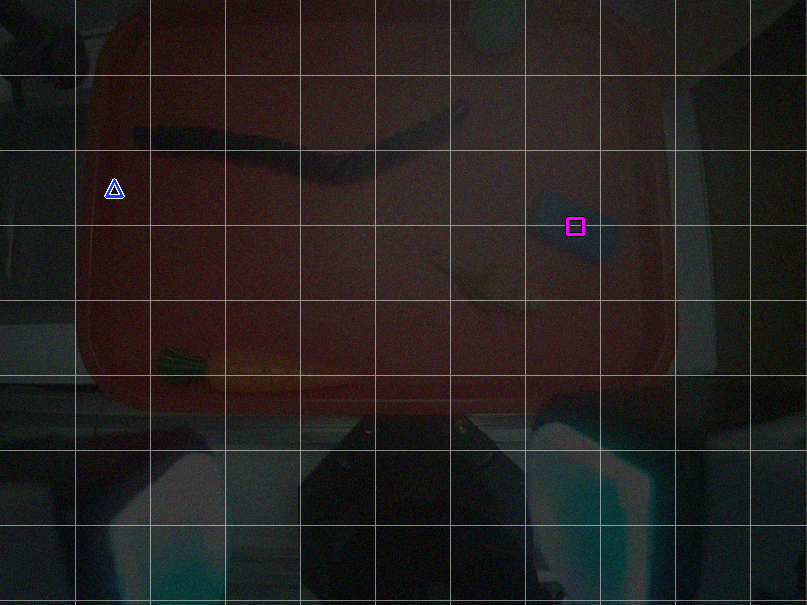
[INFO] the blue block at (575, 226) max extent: 6 centimeters
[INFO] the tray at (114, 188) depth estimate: 28 centimeters
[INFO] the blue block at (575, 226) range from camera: 28 centimeters
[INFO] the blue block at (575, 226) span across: 3 centimeters
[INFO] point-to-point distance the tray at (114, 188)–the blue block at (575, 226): 32 centimeters
